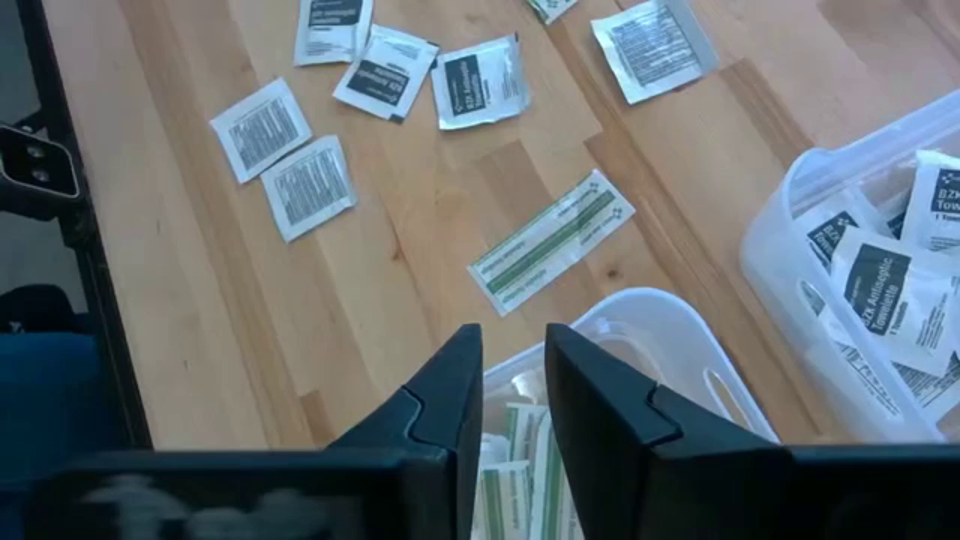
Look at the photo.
So that the arms' paths don't cross, which object should the right-hand arm in the image handle, the square white packet at pixel (378, 87) or the green-and-white strip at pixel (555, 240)? Answer in JSON. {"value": "the green-and-white strip"}
With a gradient filter shading the upper part of the frame, which of the square white packet at pixel (378, 87) or the green-and-white strip receives heavier shading? Answer in JSON. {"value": "the square white packet"}
Does a tool sliding straight from the green-and-white strip to the square white packet at pixel (378, 87) move toward the image's left edge? Answer in JSON. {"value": "yes"}
If the gripper ignored the item closer to the image's bottom edge, which of the square white packet at pixel (378, 87) or the green-and-white strip would it pick? Answer in JSON. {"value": "the square white packet"}
